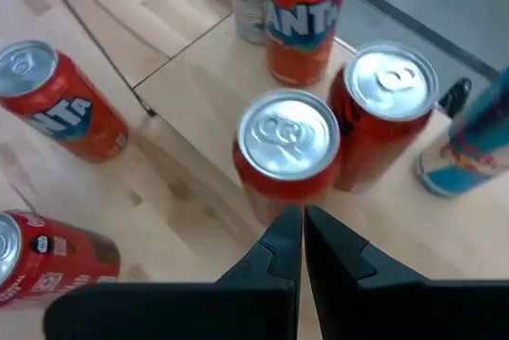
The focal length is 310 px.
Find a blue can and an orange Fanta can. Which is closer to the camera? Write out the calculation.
Blue can: pixel (507, 124), depth ≈ 17.5 cm
Orange Fanta can: pixel (56, 94), depth ≈ 24.2 cm
Depths: 17.5 < 24.2
Closer: blue can
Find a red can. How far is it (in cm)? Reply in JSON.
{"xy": [287, 145], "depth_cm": 16.2}
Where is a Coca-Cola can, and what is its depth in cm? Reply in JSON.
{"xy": [385, 94], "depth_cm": 17.3}
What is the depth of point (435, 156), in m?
0.249
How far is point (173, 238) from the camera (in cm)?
30.9
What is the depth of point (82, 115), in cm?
27.0
